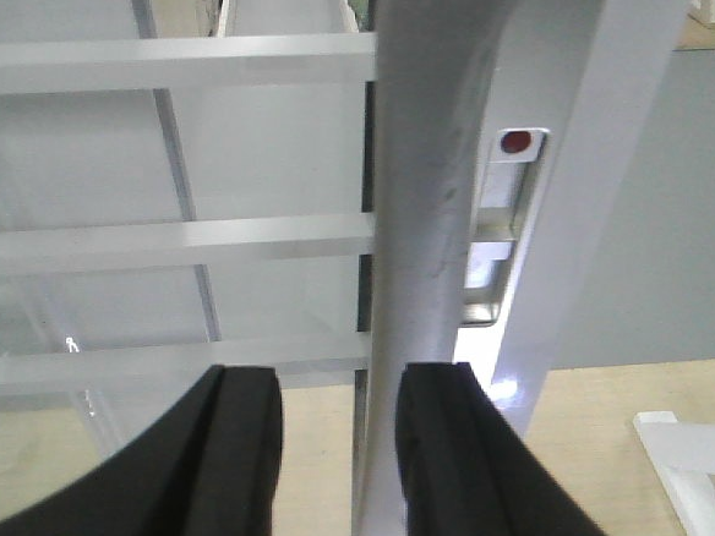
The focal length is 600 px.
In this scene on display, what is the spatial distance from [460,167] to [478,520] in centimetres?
16.2

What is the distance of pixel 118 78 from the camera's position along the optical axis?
0.189m

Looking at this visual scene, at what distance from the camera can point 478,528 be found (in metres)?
0.078

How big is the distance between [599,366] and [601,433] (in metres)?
0.185

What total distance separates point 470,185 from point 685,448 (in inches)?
37.66

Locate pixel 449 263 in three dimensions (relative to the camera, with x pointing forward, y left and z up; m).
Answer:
(0.226, -0.034, 0.002)

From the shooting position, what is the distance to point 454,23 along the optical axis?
0.207 metres

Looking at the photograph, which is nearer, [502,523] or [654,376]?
[502,523]

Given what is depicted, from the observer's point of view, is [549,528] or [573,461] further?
[573,461]

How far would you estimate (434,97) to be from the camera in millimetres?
219

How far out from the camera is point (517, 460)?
9.1 cm

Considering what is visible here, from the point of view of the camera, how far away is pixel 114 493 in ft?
0.260

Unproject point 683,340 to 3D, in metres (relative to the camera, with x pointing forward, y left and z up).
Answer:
(1.310, -0.687, -0.153)

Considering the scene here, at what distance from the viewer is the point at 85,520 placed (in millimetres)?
73

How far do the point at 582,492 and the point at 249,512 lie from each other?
3.571 ft

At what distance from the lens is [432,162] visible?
225 millimetres

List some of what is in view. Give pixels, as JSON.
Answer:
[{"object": "transparent door", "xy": [187, 225]}]

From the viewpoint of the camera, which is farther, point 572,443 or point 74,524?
point 572,443
